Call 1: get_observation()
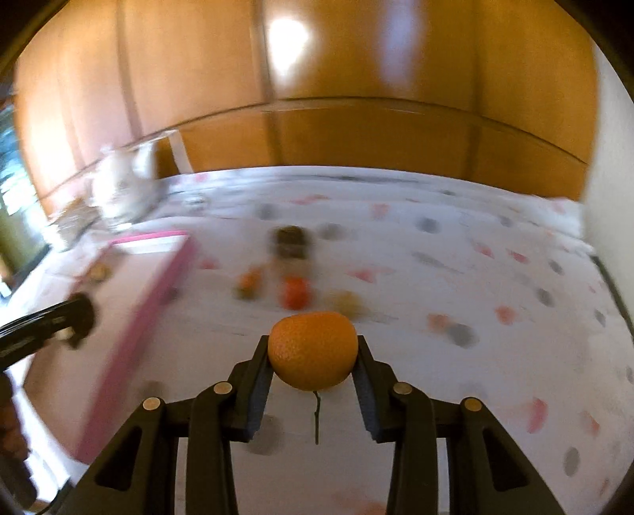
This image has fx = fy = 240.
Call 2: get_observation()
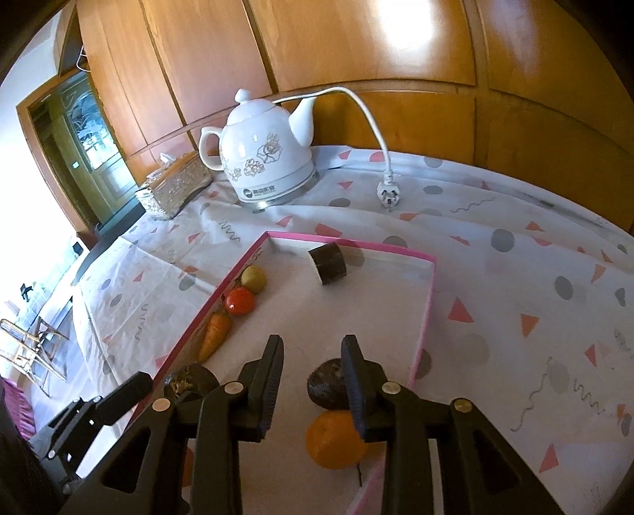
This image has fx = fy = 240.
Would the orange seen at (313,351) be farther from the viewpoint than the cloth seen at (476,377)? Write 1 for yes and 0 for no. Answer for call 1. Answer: 0
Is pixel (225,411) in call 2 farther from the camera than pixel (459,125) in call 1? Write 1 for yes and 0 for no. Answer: 0
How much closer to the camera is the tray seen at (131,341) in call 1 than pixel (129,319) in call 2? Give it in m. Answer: 0.105
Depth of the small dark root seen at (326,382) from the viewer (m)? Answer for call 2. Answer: 0.141
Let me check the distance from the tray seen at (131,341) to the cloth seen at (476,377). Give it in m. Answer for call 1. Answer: 0.307
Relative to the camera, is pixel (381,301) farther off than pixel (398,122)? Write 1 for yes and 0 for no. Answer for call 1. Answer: 0
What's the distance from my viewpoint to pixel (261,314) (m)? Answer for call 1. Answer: 0.222
